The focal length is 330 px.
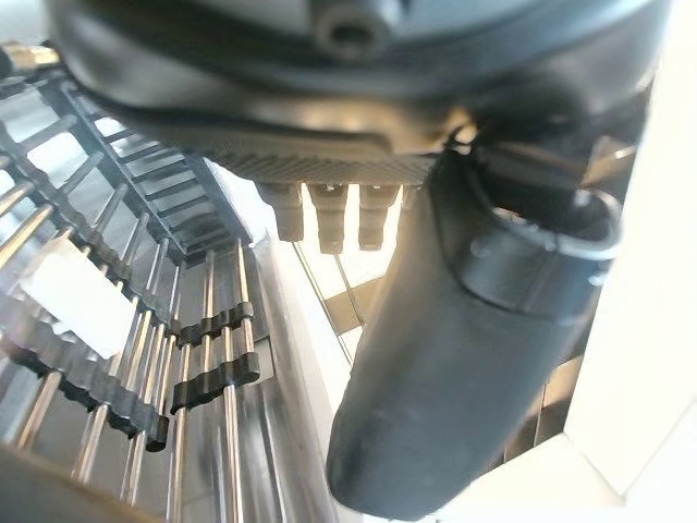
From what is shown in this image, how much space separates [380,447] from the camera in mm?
71

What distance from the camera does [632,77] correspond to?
50 millimetres

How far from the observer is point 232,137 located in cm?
6.2

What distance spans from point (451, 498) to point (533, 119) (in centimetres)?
7.7

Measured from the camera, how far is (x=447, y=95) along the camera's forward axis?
4.9 centimetres

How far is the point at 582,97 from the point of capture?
0.163 feet

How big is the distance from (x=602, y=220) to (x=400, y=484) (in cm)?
6.6

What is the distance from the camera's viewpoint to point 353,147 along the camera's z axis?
0.061m

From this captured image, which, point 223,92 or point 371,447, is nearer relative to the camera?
point 223,92

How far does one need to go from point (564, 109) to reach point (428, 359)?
0.147 feet

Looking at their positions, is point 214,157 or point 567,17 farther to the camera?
point 214,157

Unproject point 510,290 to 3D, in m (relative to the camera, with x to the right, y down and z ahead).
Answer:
(0.021, 0.002, 0.048)

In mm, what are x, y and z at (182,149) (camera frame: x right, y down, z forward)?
(-38, -26, 69)

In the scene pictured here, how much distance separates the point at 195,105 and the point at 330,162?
0.027m

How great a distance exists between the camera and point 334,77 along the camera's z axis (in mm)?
47

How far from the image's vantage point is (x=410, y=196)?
0.091 metres
